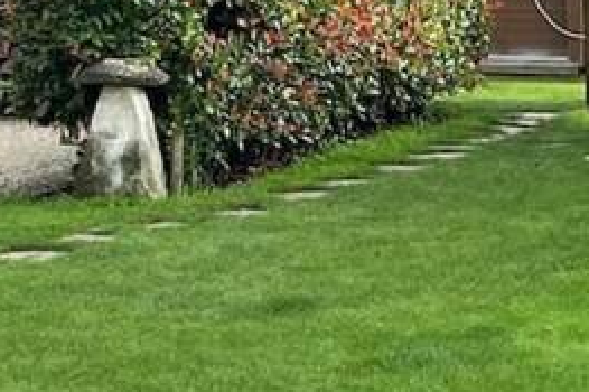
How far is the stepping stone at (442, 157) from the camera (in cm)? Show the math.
Edge pixels: (409, 157), (468, 153)
Physical span: about 38.5 cm
Apparent span = sqrt((468 - 409)^2 + (157 - 153)^2) = 59 px
Focal length: about 2120 px
Distance = focal length * physical span / apparent span = 2120 * 38.5 / 59 = 1383.4 cm
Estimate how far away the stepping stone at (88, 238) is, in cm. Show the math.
Edge pixels: (62, 238), (115, 238)
Physical span: about 25.9 cm
Apparent span = 115 - 62 = 53 px
Distance = focal length * physical span / apparent span = 2120 * 25.9 / 53 = 1036.0 cm
